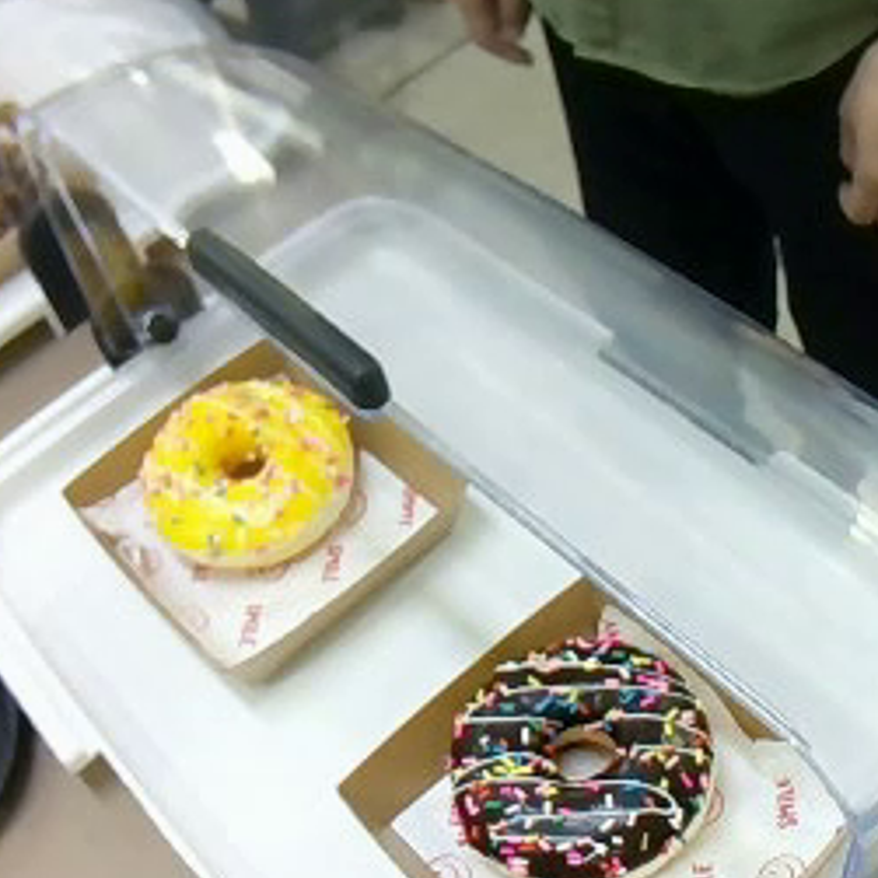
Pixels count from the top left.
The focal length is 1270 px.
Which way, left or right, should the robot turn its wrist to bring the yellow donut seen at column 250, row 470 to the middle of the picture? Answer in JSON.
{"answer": "left"}
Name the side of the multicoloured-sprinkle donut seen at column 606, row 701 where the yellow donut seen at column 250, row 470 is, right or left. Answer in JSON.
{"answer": "left"}
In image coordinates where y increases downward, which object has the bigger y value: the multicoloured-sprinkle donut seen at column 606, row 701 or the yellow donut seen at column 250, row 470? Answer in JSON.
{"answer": "the multicoloured-sprinkle donut"}
